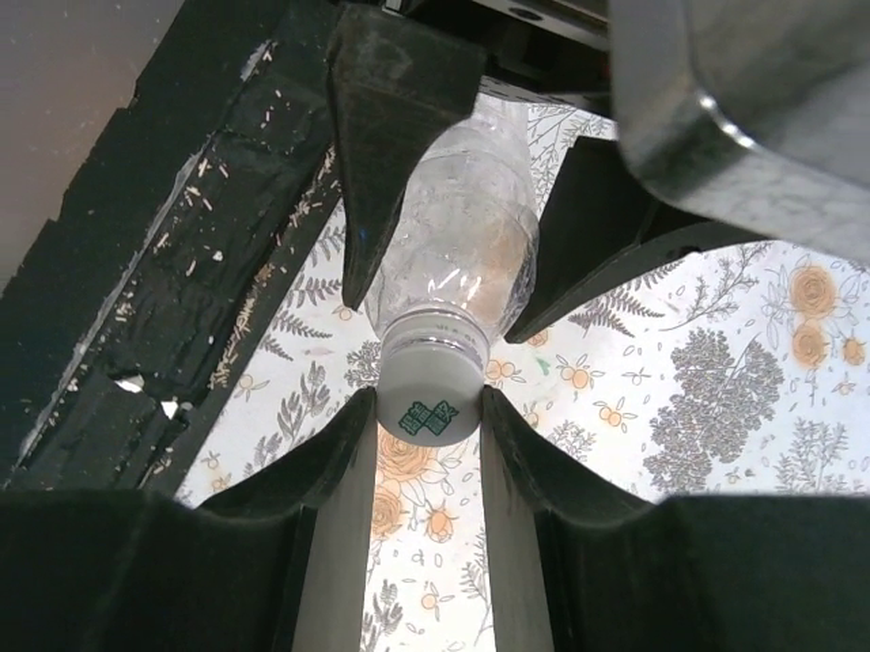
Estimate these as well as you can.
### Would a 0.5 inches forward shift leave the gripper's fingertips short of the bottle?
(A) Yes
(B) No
(A) Yes

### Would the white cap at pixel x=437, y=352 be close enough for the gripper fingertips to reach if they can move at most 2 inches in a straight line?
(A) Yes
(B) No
(A) Yes

